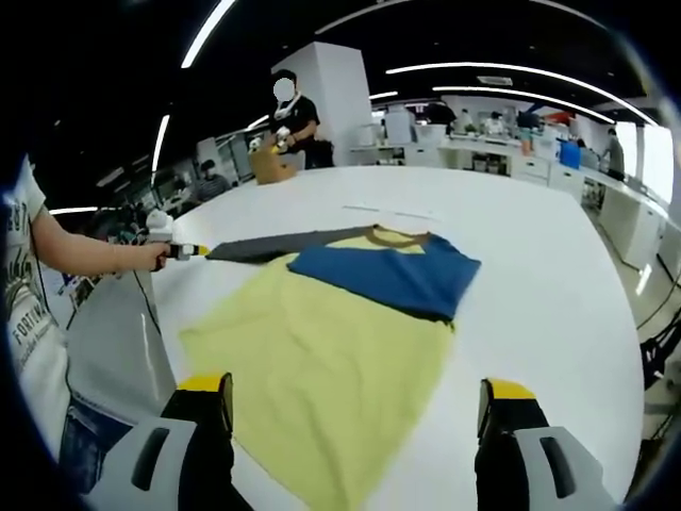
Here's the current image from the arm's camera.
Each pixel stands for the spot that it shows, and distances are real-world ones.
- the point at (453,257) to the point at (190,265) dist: 64.6 centimetres
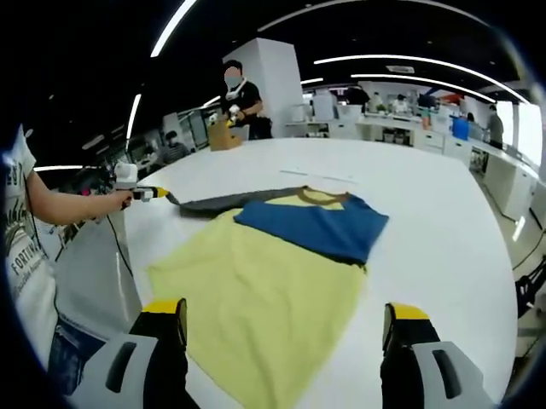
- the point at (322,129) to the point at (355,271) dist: 316.0 centimetres
